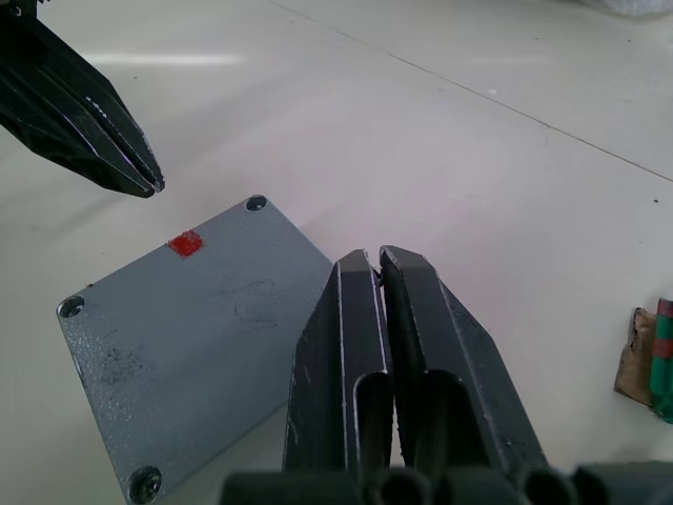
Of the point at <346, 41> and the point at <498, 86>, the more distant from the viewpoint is the point at <346, 41>.
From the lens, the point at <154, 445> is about 9.6 cm away.
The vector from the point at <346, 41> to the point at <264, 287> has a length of 28.4 cm.
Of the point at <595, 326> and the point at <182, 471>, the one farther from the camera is the point at <595, 326>.
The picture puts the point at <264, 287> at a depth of 12.6 cm.
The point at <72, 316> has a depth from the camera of 12.2 cm.
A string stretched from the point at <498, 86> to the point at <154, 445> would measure 28.6 cm.
